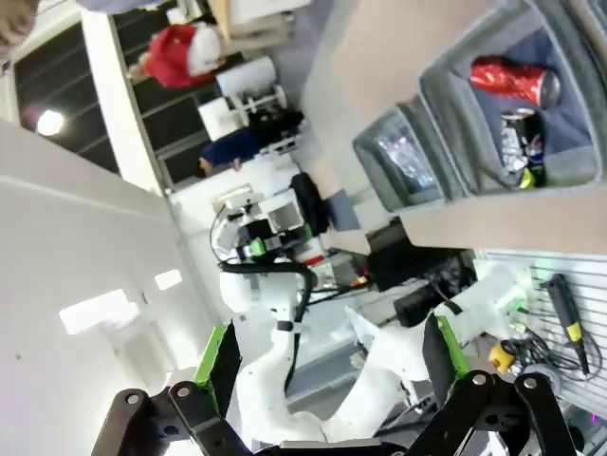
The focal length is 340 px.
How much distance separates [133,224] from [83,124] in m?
3.180

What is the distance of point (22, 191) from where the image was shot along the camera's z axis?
1.714 meters

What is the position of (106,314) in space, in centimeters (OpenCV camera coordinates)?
(-148.0, 58.7, 231.9)

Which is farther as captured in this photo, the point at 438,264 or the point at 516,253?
the point at 438,264

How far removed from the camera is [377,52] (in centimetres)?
69.7

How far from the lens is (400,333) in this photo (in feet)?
2.487

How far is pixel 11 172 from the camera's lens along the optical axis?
161.5cm

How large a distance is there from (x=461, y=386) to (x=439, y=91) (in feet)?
1.762

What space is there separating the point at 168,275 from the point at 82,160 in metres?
1.922

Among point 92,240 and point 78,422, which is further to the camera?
point 92,240

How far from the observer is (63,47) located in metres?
5.066

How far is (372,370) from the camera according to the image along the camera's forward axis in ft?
2.525

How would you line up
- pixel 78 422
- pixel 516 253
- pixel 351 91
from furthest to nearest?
1. pixel 78 422
2. pixel 351 91
3. pixel 516 253

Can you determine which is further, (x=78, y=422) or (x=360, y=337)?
(x=360, y=337)

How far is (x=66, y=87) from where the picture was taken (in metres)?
5.154

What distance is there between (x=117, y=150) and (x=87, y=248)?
368.6 centimetres

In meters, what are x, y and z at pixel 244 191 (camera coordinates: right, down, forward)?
(-0.985, -0.792, 5.907)

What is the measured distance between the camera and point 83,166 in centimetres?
285.6

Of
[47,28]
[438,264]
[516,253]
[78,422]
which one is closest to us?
[516,253]

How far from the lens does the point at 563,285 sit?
1.952ft

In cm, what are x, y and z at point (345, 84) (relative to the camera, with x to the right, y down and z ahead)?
(12.7, -44.0, 93.1)

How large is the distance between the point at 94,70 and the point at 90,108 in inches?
31.64

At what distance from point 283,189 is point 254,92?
1839 millimetres
